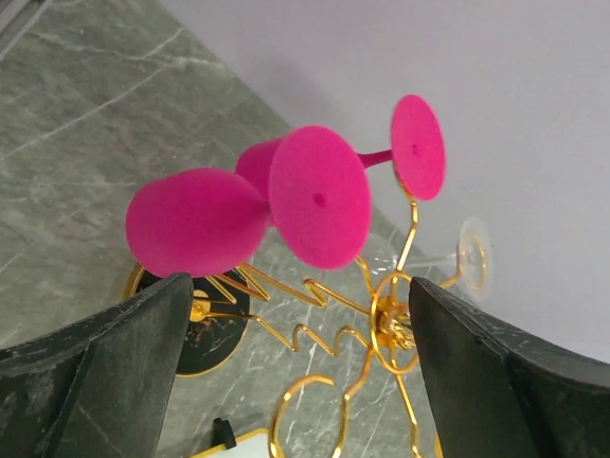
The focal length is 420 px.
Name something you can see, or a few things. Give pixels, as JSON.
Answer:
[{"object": "clear glass", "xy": [471, 256]}]

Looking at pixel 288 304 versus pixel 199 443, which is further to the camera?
pixel 288 304

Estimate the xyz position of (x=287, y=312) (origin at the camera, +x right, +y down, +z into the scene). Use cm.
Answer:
(-2.5, 11.9, 59.1)

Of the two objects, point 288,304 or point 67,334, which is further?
point 288,304

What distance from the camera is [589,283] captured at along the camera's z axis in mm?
750

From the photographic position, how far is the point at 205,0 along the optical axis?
1.551 feet

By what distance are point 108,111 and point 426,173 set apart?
0.340 meters

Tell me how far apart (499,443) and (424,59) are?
0.443 metres

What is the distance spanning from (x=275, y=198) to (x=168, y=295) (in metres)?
0.079

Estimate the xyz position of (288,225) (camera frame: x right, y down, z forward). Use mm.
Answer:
(-8, -2, 198)

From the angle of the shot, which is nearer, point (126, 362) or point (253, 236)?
point (126, 362)

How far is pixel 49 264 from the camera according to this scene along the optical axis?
387 millimetres

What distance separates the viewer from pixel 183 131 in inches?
19.70

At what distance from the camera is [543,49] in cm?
39.7

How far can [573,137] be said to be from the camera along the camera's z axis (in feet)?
1.565

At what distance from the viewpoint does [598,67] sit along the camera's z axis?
39.5cm

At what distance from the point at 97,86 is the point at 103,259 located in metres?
0.182

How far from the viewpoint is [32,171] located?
385 millimetres
